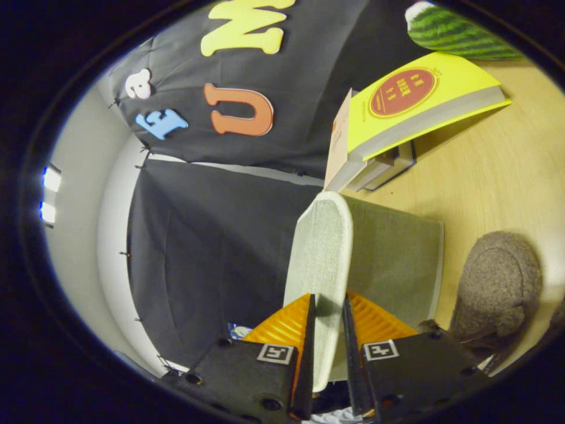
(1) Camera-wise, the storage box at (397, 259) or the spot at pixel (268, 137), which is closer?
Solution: The storage box at (397, 259) is closer.
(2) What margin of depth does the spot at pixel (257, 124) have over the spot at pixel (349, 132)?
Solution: 16.4 in behind.
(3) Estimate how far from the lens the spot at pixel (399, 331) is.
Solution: Close to 2.5 in.
